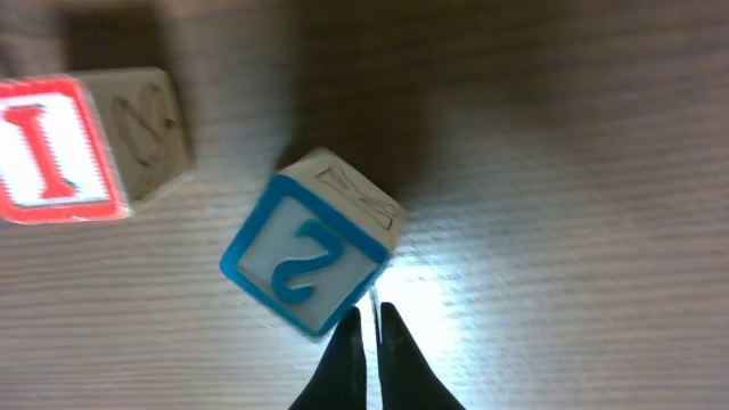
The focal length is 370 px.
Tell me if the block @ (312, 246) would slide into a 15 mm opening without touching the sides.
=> no
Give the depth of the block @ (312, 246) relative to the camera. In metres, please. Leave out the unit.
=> 0.075
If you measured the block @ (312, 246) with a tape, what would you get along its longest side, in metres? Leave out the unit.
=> 0.041
